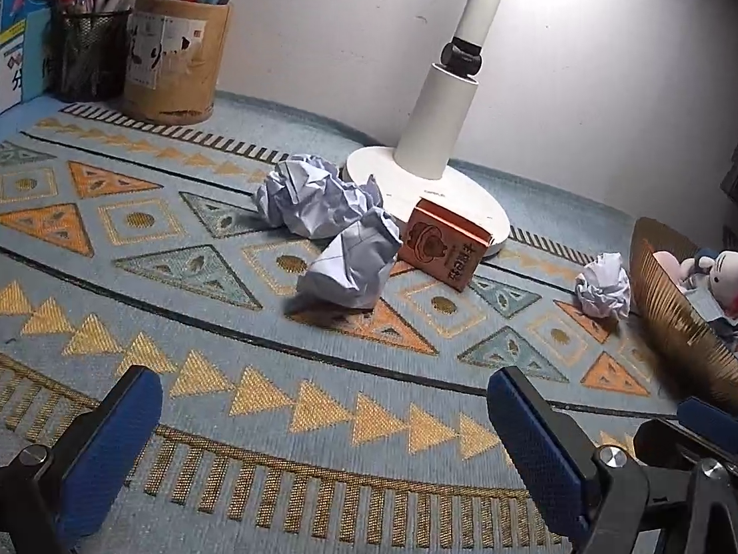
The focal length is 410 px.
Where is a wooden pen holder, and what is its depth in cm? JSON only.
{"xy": [176, 38], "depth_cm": 30.3}
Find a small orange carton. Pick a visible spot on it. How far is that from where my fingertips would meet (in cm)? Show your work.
Where the fingertips would meet: pixel (320, 359), depth: about 13.1 cm
Small orange carton: pixel (443, 245), depth: about 25.9 cm
Ahead = object depth - fingertip depth = 25.9 - 13.1 = 12.8 cm
Right of the fingertips: about 8.0 cm
Down from the fingertips: about -4.0 cm
Distance = sqrt(ahead^2 + right^2 + down^2) = sqrt(12.8^2 + 8.0^2 + (-4.0)^2) = 15.6 cm
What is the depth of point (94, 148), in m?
0.292
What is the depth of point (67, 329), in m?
0.162
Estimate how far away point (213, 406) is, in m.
0.158
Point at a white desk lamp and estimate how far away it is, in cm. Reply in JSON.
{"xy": [413, 170], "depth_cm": 36.2}
